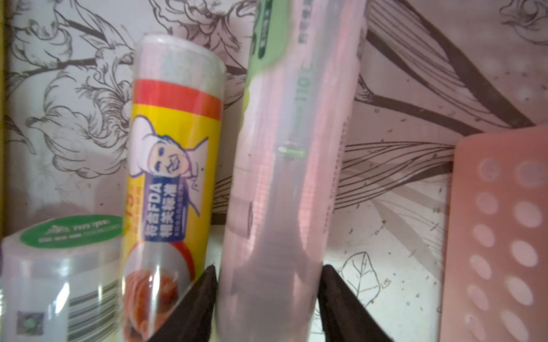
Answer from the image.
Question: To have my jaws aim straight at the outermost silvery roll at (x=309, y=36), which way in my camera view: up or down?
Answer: up

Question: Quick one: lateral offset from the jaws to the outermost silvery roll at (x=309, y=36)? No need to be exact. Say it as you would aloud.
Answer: right by thirteen millimetres

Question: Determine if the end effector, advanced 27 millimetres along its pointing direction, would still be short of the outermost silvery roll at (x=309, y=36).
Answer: no

